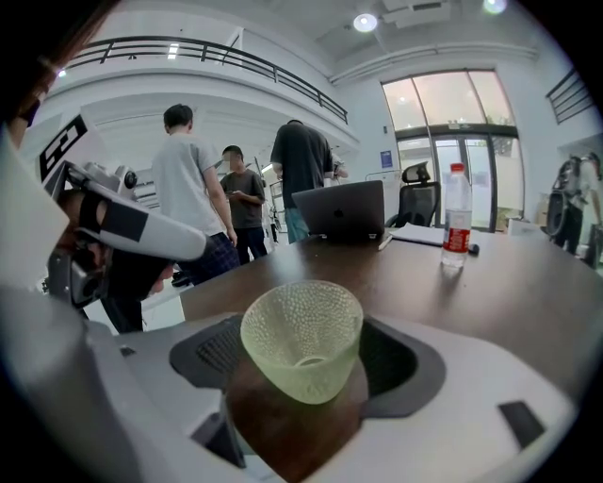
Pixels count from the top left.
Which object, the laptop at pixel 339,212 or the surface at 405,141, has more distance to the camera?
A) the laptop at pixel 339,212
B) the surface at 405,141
B)
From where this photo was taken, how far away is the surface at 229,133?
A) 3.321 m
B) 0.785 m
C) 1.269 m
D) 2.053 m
D)
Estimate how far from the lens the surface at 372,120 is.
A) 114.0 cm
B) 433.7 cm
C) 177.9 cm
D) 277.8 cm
D)
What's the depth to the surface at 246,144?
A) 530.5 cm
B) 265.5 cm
B)
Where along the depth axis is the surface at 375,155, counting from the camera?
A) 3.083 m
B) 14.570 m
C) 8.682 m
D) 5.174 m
A)
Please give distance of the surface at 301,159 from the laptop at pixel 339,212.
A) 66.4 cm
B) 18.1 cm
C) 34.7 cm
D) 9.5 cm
A)
